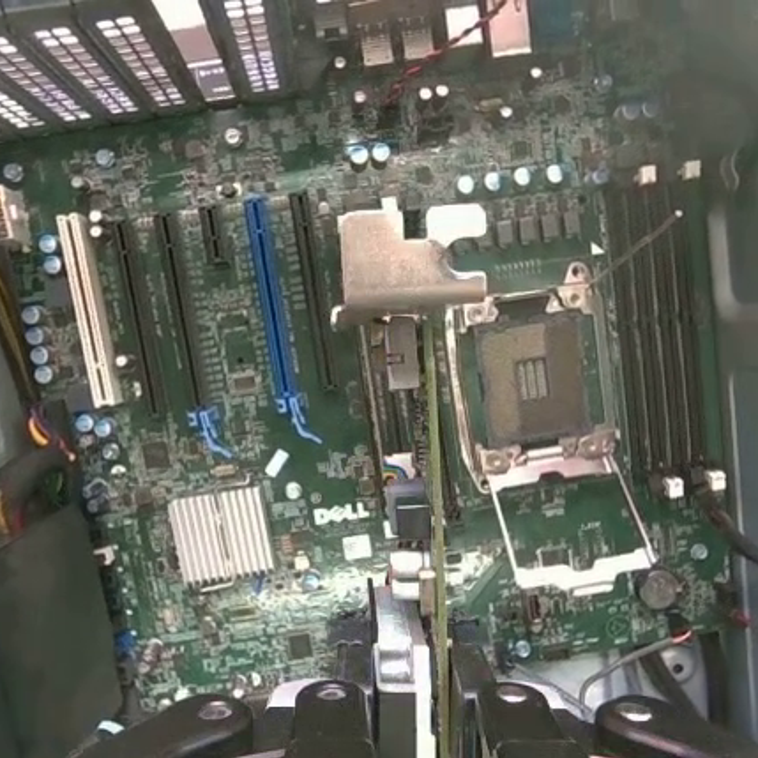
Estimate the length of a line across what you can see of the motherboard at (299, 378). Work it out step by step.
Physical size ≈ 30.7 cm
Edge pixels: (68, 407), (711, 327)
Apparent size = √((711 - 68)² + (407 - 327)²) = 648 px
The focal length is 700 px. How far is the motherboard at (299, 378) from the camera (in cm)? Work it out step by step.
Depth = focal length × physical size / apparent size = 700 × 30.7 / 648 = 33.2 cm
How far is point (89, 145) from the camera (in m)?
0.310
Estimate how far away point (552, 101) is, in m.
0.316
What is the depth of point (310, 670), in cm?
34.7
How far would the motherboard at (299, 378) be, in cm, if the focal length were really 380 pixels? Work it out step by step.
Depth = focal length × physical size / apparent size = 380 × 30.7 / 648 = 18.0 cm
